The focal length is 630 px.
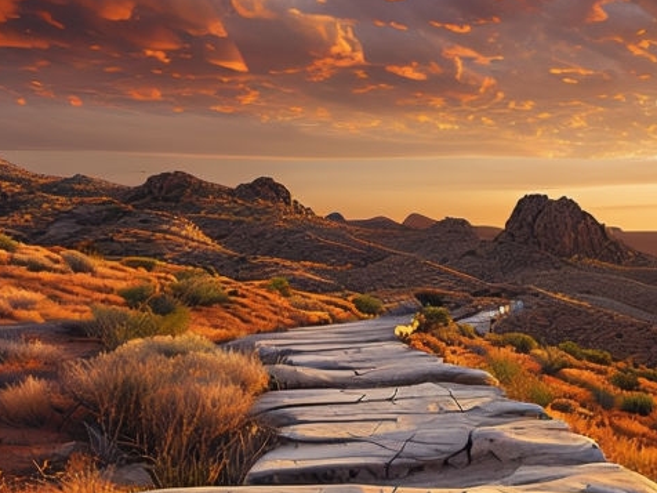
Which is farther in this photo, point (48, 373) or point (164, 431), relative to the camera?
point (48, 373)

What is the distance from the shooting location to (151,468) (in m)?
5.11

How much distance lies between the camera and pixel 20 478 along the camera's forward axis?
16.4ft

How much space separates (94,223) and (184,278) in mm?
59951

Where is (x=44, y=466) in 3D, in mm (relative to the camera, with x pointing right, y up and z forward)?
(-2026, -1712, 5271)

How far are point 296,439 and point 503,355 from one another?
8.30 metres

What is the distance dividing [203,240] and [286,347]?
58535 millimetres

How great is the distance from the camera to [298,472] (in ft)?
14.5

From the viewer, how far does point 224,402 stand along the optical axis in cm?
578

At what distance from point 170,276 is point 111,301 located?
22.8 ft

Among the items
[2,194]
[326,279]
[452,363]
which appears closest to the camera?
[452,363]

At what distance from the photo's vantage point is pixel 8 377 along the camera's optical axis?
7.60 metres

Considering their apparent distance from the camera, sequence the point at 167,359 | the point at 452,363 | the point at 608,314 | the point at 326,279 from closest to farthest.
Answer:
the point at 167,359
the point at 452,363
the point at 608,314
the point at 326,279

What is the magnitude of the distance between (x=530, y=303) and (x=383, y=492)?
39.6 m

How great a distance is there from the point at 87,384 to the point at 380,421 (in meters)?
2.74

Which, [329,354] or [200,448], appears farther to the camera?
[329,354]

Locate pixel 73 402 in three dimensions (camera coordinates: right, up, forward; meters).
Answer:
(-2.28, -1.56, 6.65)

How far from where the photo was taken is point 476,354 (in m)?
12.4

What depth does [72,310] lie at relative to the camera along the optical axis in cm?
1322

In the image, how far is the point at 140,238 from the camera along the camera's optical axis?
62086mm

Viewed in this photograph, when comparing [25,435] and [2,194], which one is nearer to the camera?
[25,435]

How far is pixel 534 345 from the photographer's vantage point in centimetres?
1741

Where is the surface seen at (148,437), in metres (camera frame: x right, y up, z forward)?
(-1.42, -1.67, 5.75)
